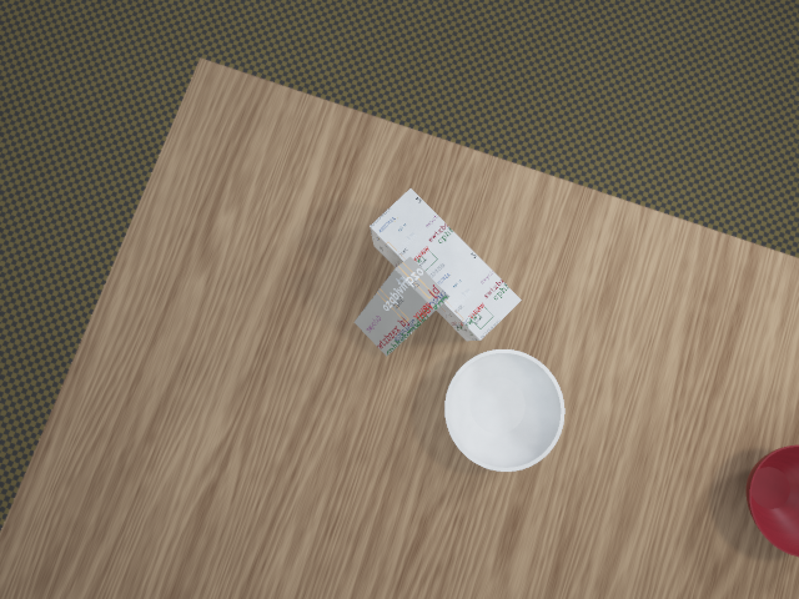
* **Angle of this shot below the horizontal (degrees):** 84 deg
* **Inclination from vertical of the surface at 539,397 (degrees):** 49 deg
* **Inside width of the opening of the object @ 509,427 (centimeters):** 11 centimeters
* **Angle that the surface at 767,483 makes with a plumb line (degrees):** 90 deg
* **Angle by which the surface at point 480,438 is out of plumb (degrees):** 54 deg
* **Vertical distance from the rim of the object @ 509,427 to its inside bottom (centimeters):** 3 centimeters
